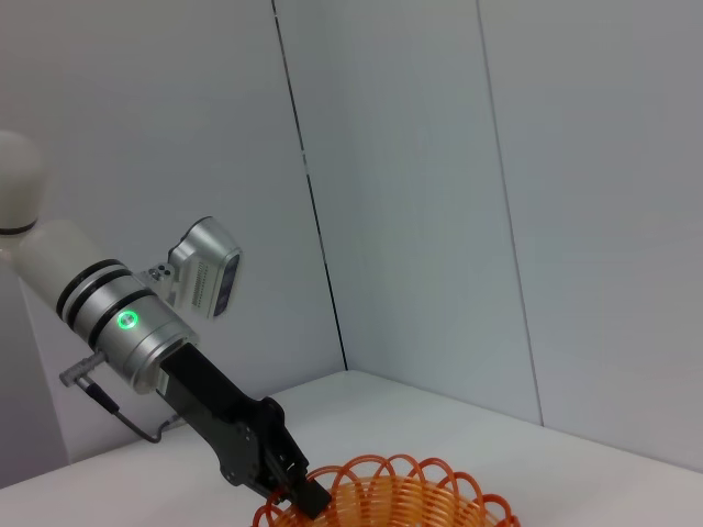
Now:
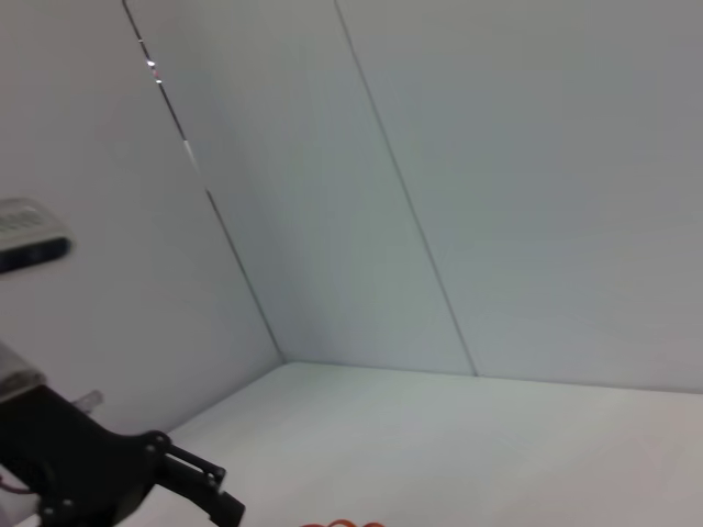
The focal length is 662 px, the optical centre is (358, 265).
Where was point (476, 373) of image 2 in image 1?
[542, 423]
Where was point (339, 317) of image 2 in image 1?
[412, 337]
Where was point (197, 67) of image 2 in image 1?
[329, 71]
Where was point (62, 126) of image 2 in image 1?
[192, 103]
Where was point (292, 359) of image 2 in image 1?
[354, 367]
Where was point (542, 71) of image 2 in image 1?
[683, 141]
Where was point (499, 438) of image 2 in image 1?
[558, 492]
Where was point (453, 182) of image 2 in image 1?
[562, 230]
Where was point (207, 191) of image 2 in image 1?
[309, 189]
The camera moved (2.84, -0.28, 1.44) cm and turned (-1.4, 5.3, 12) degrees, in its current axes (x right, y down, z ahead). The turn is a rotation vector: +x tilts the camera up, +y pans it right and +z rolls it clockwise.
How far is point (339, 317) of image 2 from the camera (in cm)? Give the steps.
Match in image 1: (412, 337)
Lens distortion: small
Corrected for the turn = (412, 337) rotated by (1.4, -5.3, -12) degrees = (363, 314)
Parallax in x = 363 − 339 = 24 px
Pixels from centre = 363 − 358 = 5 px
Depth = (focal length × move right − pixels from centre × move ahead) ÷ parallax = (662 × 2.84 − 5 × 1.44) ÷ 24 = (1880.08 − 7.2) ÷ 24 = 1872.88 ÷ 24 = 78.0 cm
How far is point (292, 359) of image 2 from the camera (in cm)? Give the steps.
Match in image 1: (354, 367)
Lens distortion: small
Corrected for the turn = (354, 367) rotated by (1.4, -5.3, -12) degrees = (313, 356)
Parallax in x = 313 − 292 = 21 px
Pixels from centre = 313 − 358 = -45 px
Depth = (focal length × move right − pixels from centre × move ahead) ÷ parallax = (662 × 2.84 − (-45) × 1.44) ÷ 21 = (1880.08 − (-64.8)) ÷ 21 = 1944.88 ÷ 21 = 92.6 cm
